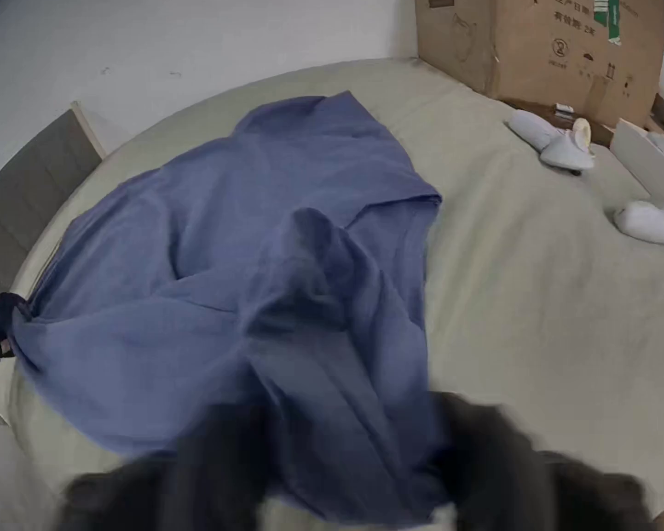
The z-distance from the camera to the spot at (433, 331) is 129mm.
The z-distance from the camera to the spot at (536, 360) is 105mm.
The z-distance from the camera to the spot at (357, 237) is 168mm.
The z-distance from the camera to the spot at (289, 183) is 225mm.
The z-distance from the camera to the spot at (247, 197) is 225mm.
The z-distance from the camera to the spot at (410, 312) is 132mm.
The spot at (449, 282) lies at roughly 145mm from the camera.
